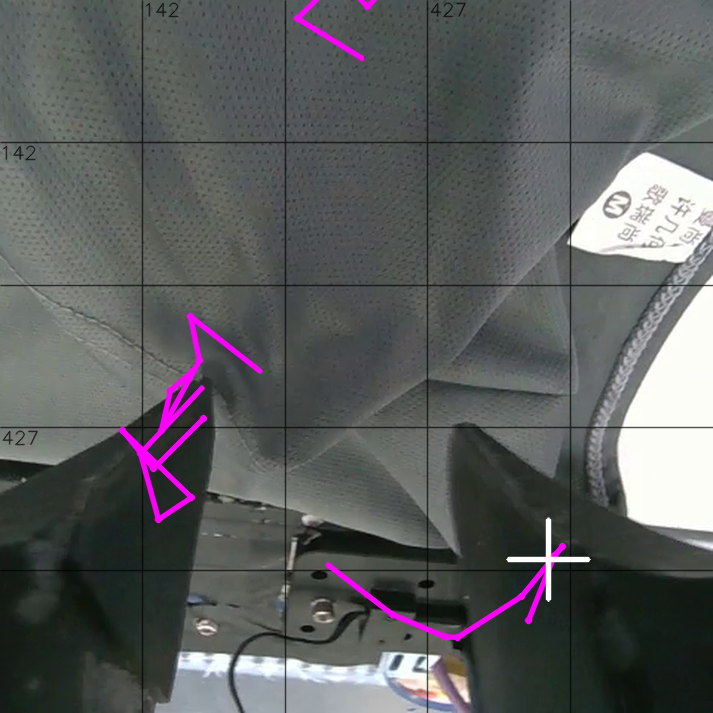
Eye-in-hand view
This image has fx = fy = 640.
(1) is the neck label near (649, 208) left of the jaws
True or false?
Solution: false
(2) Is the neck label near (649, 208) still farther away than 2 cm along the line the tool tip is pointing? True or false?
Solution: true
